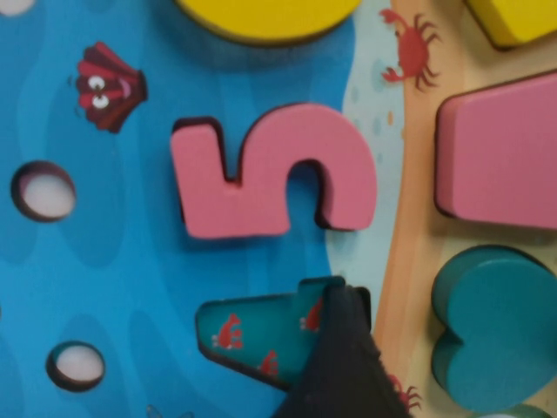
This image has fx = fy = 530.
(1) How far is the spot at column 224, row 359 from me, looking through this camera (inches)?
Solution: 4.6 in
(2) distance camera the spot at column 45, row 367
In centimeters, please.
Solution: 11.2 cm
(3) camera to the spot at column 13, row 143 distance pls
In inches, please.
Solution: 3.9 in
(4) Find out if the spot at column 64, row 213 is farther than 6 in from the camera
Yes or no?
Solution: no
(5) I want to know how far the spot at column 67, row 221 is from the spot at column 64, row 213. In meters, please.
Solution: 0.002 m
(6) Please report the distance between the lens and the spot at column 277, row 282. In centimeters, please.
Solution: 11.1 cm
